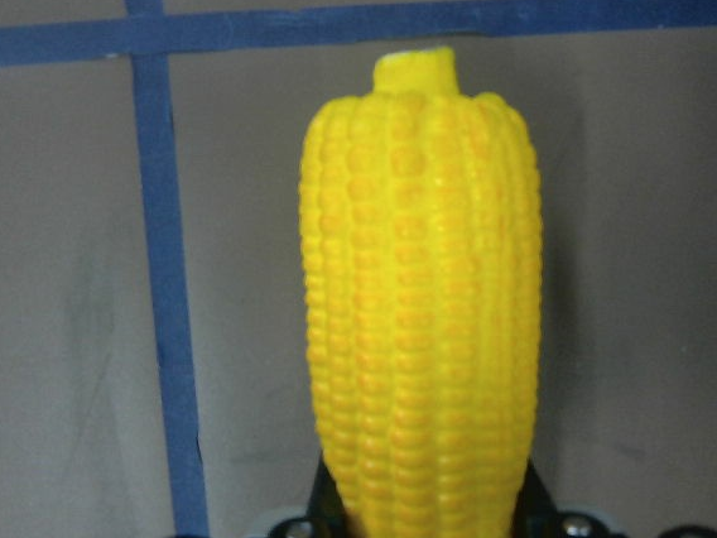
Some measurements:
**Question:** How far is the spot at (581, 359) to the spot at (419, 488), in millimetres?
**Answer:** 69 millimetres

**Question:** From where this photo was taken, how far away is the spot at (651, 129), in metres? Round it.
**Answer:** 0.15 metres

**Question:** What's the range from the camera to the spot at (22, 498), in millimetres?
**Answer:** 166 millimetres

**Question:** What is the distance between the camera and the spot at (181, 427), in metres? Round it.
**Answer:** 0.16 metres

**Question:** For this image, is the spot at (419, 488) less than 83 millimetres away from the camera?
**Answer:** No

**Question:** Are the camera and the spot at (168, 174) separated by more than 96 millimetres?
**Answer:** Yes

